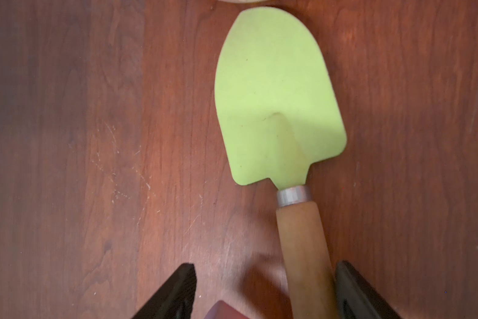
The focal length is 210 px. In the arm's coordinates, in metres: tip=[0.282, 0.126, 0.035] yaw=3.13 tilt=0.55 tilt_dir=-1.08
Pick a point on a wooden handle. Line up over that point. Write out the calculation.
Wooden handle: at (306, 257)
Going straight down, the gripper lands at: (282, 250)
Gap right in the picture ≈ 0.018 m
Gap up in the picture ≈ 0.011 m (measured in the arm's xy plane; from this camera angle, the point appears below the landing spot)
Picture right, in the arm's axes = (cos(yaw), sin(yaw)) = (cos(3.13), sin(3.13)) = (-1.000, 0.012)
Picture up, in the arm's axes = (-sin(yaw), cos(yaw)) = (-0.012, -1.000)
Move = gap right × picture right + gap up × picture up = 0.018 × (-1.000, 0.012) + 0.011 × (-0.012, -1.000) = (-0.018, -0.011) m
New position = tip + move = (0.282, 0.126) + (-0.018, -0.011) = (0.264, 0.115) m
Distance to move = √((-0.018)² + (-0.011)²) = 0.021 m
Lined up before the move (within 0.02 m)? 0.021 ≥ 0.02, so no
